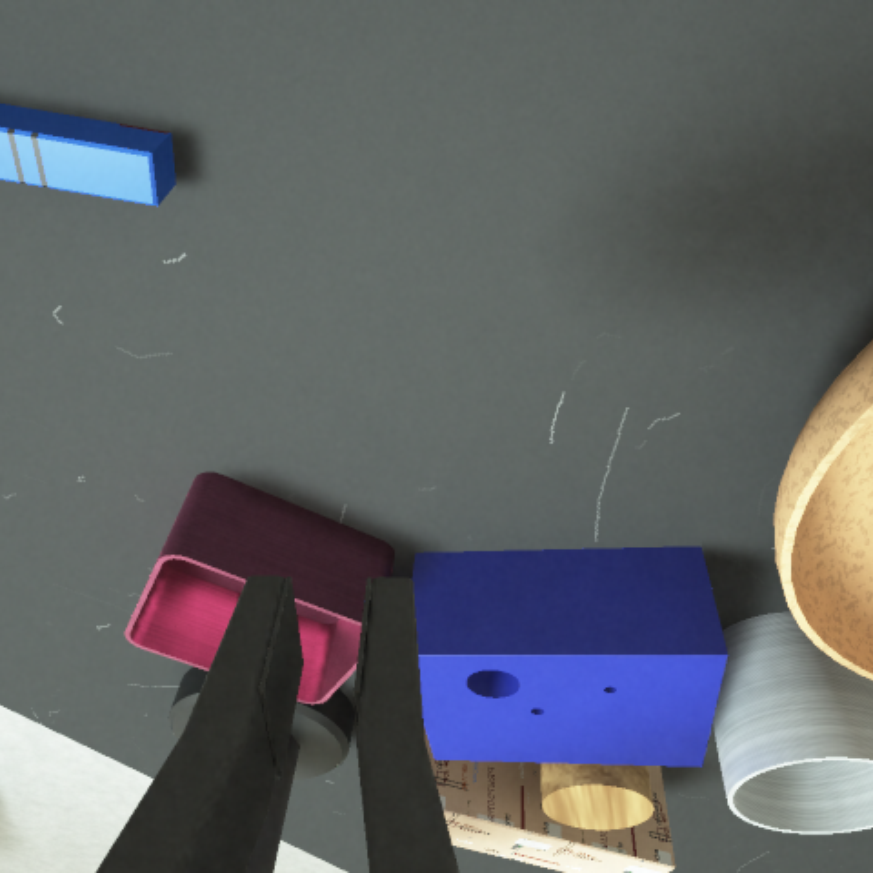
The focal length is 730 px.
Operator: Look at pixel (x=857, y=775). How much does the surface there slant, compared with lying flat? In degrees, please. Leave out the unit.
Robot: 88
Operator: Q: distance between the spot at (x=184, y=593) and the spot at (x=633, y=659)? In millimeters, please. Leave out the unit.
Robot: 174
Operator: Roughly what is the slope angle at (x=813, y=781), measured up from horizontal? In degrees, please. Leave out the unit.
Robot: 88
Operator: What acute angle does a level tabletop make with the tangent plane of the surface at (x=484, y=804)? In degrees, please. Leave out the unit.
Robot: 90
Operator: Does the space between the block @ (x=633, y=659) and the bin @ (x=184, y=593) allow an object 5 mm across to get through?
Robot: Yes
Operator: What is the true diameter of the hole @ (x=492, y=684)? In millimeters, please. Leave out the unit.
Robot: 19
